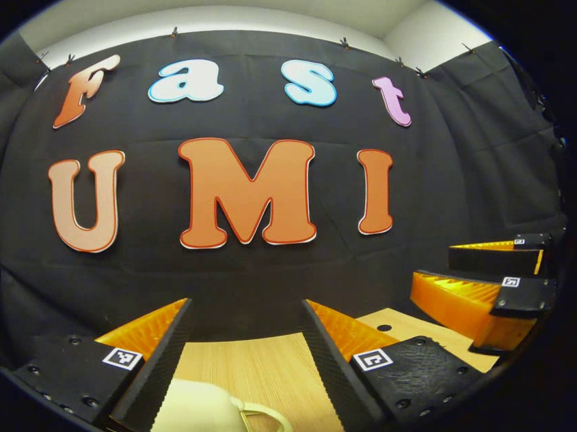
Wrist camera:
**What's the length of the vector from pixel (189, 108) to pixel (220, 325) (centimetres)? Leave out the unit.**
63.9

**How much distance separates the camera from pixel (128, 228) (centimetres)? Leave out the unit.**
40.8

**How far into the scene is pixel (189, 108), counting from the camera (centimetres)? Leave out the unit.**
42.9

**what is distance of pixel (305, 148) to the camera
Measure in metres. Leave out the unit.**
0.513

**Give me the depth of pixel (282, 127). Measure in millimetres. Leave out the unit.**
497

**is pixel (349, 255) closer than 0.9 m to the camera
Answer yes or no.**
Yes.

